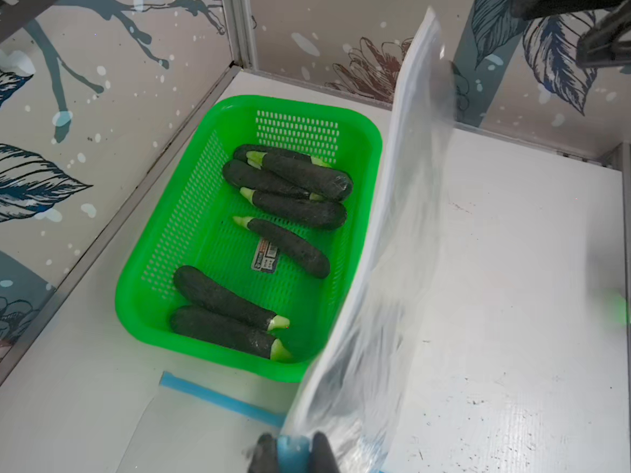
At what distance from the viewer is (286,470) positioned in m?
0.08

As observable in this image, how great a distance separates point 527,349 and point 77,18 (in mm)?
689

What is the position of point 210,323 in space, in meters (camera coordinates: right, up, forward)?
(-0.129, -0.099, 0.433)

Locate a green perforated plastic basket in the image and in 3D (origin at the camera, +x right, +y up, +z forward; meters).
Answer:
(134, 291), at (-0.207, -0.058, 0.399)

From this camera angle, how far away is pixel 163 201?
451mm

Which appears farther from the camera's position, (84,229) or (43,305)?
(84,229)

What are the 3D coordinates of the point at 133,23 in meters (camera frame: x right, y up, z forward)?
(-0.272, 0.297, 0.528)

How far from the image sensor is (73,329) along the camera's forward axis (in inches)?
18.42

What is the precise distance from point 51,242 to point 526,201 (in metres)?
0.71

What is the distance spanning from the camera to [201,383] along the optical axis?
1.430ft

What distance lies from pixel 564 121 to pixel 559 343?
376 mm

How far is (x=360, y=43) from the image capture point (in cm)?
68.3

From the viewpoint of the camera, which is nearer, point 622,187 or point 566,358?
point 566,358

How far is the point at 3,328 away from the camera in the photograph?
0.46 m

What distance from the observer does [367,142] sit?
0.53 m

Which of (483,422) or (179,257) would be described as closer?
(483,422)

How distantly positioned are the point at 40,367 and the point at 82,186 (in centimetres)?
24.2

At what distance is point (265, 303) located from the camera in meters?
0.48
